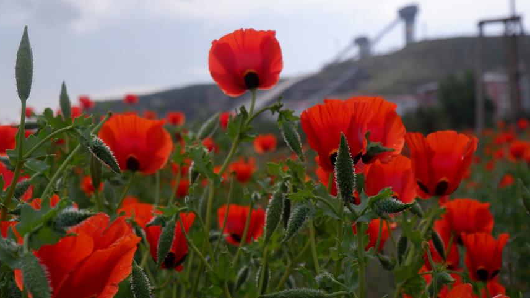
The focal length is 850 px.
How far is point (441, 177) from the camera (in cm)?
62.4
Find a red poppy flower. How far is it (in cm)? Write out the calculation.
Location: (440, 161)
Endpoints: (418, 194), (459, 133)
Apparent size = sqrt((459 - 418)^2 + (194 - 133)^2) = 73 px
Actual size: about 5.4 cm
Distance from the camera = focal length * actual size / apparent size = 850 * 5.4 / 73 = 62.9 cm
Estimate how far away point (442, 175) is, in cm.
62.5
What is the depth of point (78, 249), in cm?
42.3
